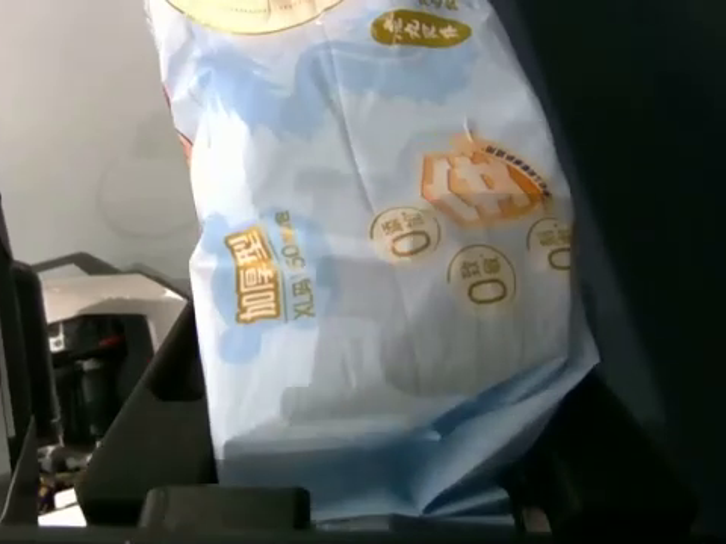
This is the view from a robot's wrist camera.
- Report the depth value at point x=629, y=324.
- 20.5cm
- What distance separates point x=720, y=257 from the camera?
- 21.4cm
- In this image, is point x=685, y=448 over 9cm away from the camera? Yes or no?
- yes
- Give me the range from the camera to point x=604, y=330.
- 20.4cm
